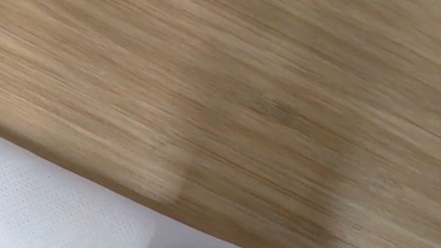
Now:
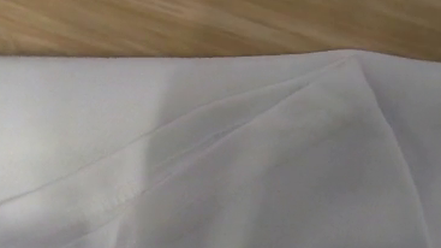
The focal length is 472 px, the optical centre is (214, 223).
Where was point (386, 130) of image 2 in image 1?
moved
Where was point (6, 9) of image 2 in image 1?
out of view
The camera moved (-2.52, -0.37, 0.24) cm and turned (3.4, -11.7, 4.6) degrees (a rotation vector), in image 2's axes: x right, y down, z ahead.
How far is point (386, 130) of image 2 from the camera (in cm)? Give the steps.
In image 1: it moved, so can't triangulate
Depth by eye ≈ 13.7 cm
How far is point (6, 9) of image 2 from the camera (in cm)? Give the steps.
In image 1: out of view, so can't triangulate
Depth by eye ≈ 16.5 cm
